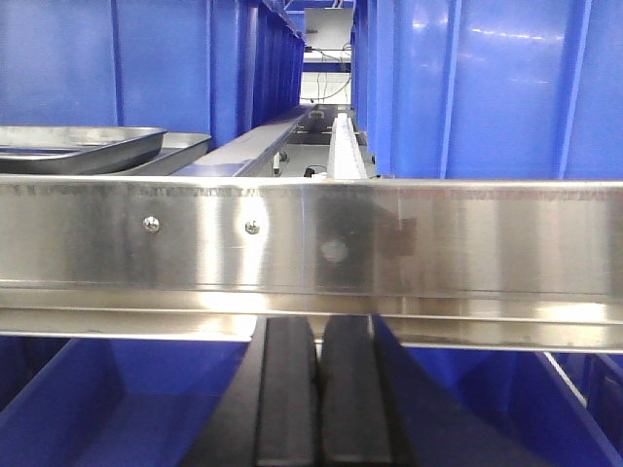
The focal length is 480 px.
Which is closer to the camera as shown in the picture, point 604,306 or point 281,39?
point 604,306

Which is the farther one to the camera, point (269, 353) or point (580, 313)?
point (580, 313)

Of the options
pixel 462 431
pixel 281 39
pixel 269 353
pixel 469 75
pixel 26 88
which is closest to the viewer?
pixel 462 431

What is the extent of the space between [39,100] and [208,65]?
0.180m

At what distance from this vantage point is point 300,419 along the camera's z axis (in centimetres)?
7.7

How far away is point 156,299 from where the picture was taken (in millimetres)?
277

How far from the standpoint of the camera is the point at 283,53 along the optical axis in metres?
0.767

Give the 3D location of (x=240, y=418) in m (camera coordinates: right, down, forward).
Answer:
(-0.011, 0.032, 0.077)

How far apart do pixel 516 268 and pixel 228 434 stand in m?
0.224

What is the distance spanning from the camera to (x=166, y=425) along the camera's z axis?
2.829 ft

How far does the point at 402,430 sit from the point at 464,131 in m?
0.239

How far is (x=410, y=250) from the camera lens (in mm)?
256

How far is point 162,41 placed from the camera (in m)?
0.478

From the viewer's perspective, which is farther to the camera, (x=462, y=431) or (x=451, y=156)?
(x=451, y=156)

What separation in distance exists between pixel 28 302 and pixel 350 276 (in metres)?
0.189

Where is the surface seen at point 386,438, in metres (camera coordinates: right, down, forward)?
(0.012, 0.034, 0.073)

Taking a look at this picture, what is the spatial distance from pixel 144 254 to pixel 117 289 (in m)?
0.030

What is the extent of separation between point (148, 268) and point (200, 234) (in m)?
0.040

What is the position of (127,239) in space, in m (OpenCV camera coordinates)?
(-0.099, 0.012, 0.261)

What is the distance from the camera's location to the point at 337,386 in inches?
3.40

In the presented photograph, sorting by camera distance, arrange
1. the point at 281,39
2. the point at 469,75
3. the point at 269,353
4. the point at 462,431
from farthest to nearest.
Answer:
the point at 281,39, the point at 469,75, the point at 269,353, the point at 462,431

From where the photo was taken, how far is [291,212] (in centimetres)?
22.9

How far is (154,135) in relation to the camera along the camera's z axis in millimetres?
392
